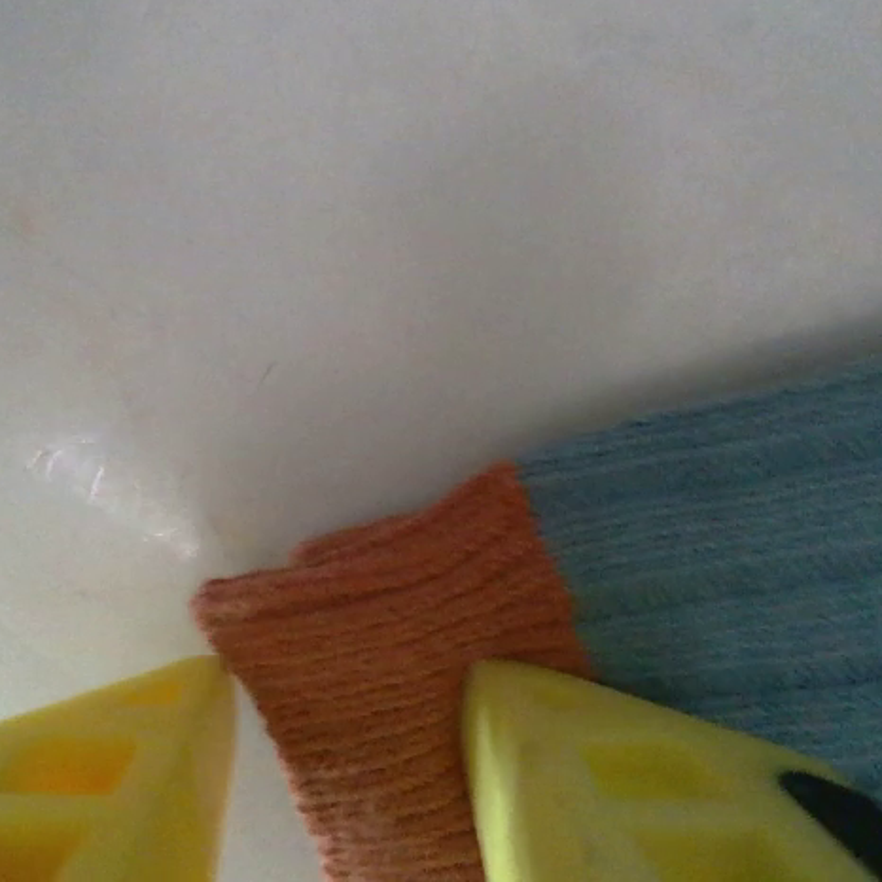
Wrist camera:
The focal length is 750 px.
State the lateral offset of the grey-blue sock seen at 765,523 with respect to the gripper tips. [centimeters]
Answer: 4.4 centimeters to the right
